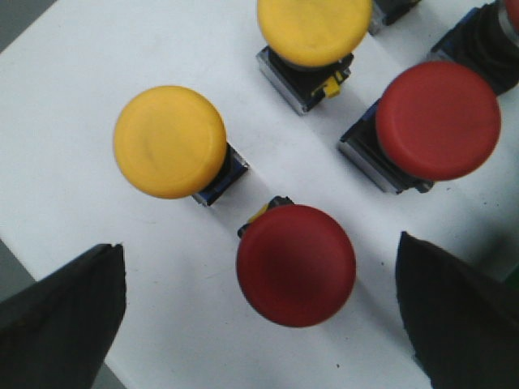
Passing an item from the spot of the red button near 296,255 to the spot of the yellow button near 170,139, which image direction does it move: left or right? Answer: Left
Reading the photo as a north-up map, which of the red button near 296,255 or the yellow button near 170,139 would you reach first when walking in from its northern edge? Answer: The yellow button
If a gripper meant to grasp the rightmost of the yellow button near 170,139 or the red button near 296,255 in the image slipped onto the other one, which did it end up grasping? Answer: The yellow button
